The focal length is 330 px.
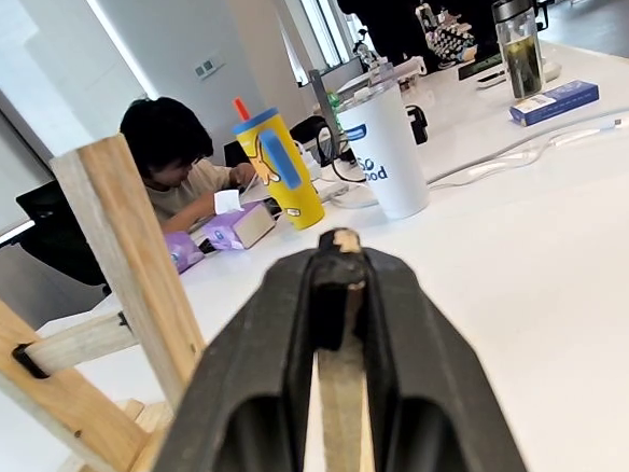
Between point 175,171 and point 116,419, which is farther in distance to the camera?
point 175,171

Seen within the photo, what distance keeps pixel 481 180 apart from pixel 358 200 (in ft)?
0.697

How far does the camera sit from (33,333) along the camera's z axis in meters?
0.248

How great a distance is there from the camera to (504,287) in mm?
270

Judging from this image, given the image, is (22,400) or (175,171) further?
(175,171)

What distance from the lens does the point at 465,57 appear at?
1.357 meters

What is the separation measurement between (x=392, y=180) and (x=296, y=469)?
40.4 cm

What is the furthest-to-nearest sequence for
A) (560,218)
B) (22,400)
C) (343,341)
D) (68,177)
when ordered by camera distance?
(560,218) > (22,400) > (68,177) > (343,341)

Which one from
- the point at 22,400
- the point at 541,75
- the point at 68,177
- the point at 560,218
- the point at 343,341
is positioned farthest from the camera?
the point at 541,75

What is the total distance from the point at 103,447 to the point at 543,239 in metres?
0.407

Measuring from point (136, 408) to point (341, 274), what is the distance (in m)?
0.351

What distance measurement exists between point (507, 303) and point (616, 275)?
0.075 metres

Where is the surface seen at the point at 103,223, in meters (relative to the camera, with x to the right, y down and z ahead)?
(-0.107, -0.006, 0.172)

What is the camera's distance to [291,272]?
0.266 feet

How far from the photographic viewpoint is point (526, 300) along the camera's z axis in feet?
0.813

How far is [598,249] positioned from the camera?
256 millimetres

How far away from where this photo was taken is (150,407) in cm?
31.7

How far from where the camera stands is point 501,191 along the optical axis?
0.401 m

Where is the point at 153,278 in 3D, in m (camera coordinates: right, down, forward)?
(-0.092, 0.024, 0.190)

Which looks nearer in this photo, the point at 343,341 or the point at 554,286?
the point at 343,341

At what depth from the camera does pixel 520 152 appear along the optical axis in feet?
1.518

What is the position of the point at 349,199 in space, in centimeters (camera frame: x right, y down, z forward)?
(6.7, -6.8, 62.1)

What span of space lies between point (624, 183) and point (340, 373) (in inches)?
14.92
